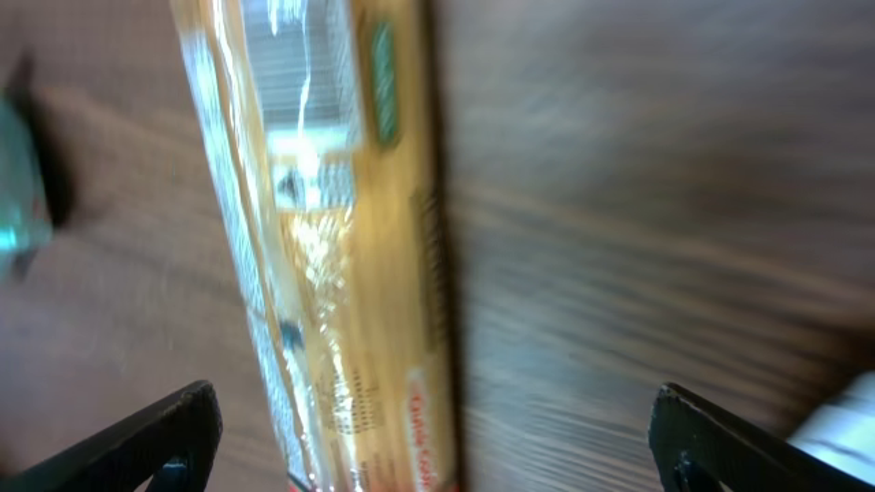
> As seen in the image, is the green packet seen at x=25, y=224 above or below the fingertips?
Above
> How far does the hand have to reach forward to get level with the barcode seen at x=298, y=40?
50 millimetres
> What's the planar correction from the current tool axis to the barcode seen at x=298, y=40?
34 millimetres left and 72 millimetres up
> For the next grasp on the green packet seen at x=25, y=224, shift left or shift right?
Left
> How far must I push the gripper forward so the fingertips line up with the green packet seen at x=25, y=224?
127 millimetres
